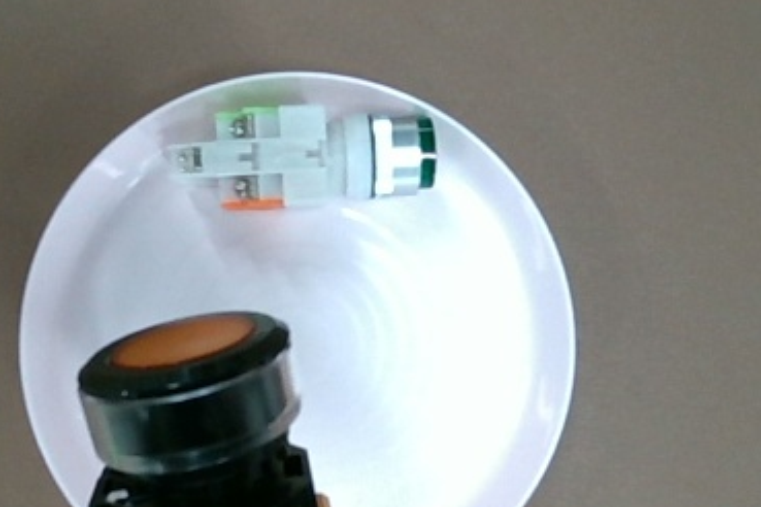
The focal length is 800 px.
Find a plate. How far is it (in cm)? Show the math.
Position in the image: (421, 306)
Endpoints: (37, 250), (572, 387)
Apparent size = sqrt((572 - 37)**2 + (387 - 250)**2) = 552 px
Real size ~ 18.3 cm
Depth = focal length * real size / apparent size = 800 * 18.3 / 552 = 26.5 cm
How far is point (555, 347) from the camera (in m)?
0.27
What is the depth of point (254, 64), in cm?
27.2
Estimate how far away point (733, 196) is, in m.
0.28
